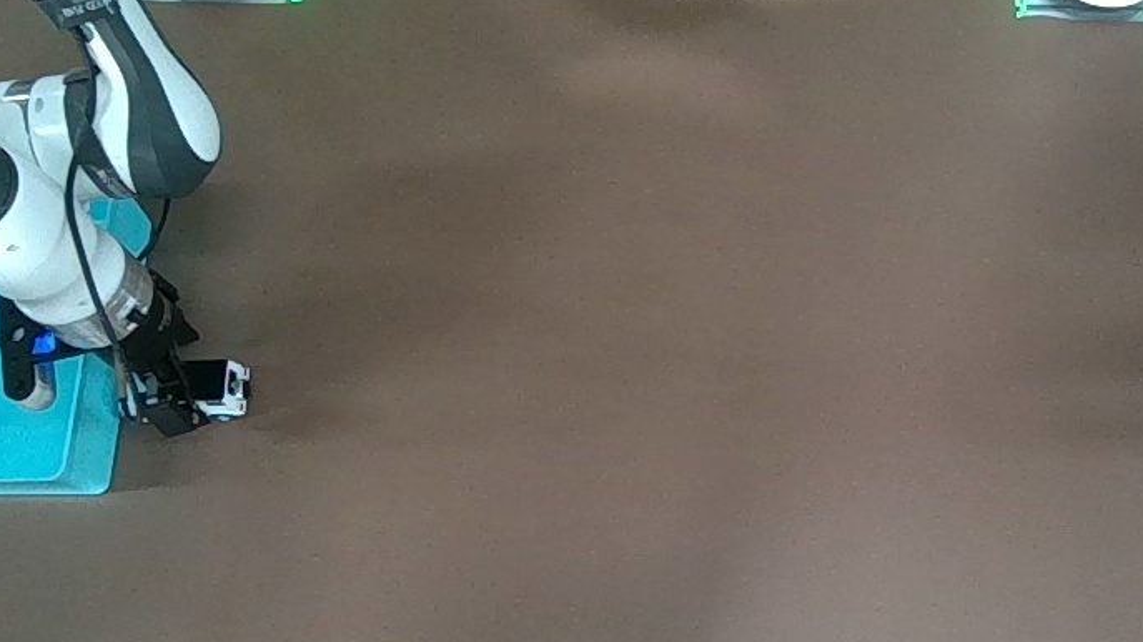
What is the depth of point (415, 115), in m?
1.197
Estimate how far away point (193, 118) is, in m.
0.809
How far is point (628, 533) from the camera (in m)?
1.052
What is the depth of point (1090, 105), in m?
1.201
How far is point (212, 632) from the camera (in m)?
1.020
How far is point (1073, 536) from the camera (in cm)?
105.0
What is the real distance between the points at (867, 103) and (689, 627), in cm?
60.4
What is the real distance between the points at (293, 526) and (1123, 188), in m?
0.934
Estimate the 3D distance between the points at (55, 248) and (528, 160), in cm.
53.1
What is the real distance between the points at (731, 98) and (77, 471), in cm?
76.5
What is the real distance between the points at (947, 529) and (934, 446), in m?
0.083
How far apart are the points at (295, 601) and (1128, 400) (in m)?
0.845
